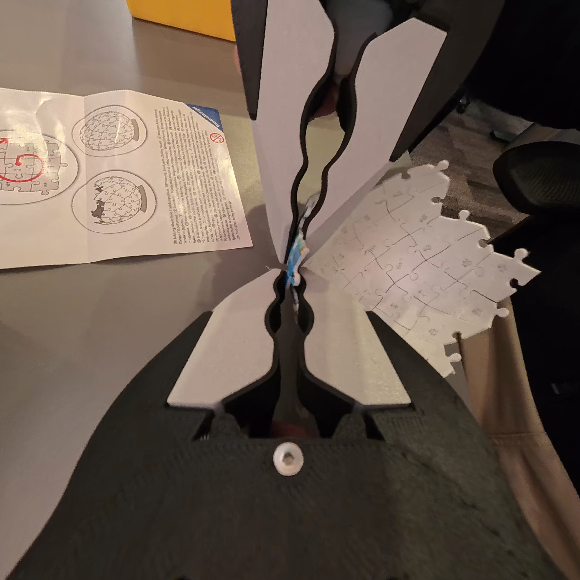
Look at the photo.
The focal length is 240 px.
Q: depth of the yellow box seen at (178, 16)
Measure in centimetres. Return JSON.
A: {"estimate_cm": 24.5}
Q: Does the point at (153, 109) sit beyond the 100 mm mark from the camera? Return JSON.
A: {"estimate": true}
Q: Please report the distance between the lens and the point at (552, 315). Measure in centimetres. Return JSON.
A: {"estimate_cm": 20.8}
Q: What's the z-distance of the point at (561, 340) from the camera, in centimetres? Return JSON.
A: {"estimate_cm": 19.7}
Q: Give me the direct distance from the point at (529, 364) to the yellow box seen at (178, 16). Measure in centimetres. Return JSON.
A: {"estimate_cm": 46.7}
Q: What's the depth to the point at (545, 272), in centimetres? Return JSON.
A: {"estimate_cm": 22.5}
